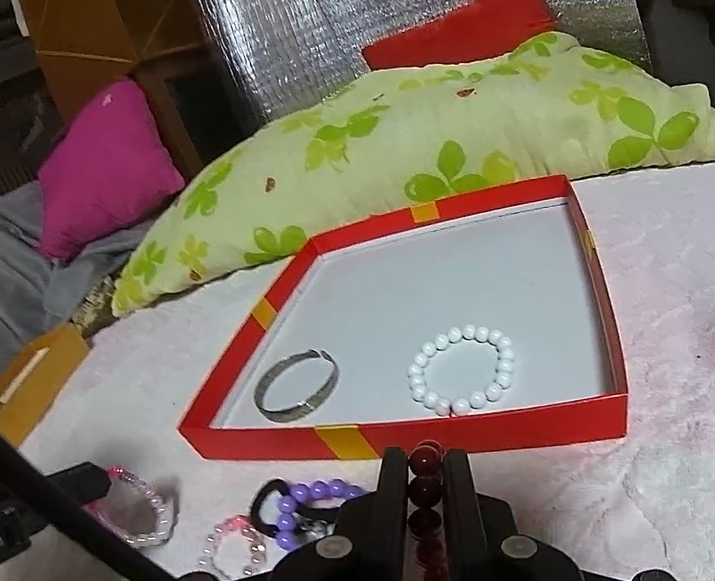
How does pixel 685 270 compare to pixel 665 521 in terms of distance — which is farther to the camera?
pixel 685 270

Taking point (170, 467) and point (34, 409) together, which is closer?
point (170, 467)

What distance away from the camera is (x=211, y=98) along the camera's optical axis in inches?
43.22

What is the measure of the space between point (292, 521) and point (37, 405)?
1.886ft

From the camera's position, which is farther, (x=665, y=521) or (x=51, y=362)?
(x=51, y=362)

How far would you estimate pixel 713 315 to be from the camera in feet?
0.673

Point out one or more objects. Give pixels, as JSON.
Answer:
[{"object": "dark red bead bracelet", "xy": [428, 501]}]

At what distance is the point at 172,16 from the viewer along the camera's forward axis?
99.5cm

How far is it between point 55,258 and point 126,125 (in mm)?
325

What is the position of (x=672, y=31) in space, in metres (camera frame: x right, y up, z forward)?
(0.639, 0.590, 0.677)

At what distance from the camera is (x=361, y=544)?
0.080 m

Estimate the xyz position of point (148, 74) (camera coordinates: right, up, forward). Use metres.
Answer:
(-0.518, 0.529, 0.922)

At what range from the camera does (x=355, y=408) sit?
262 mm

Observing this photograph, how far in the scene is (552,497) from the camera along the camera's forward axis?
16.3cm

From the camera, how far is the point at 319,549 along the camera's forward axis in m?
0.075

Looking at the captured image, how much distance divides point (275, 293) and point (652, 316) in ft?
1.006

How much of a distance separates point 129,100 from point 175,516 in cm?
96.5

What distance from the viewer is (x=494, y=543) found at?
3.03 inches
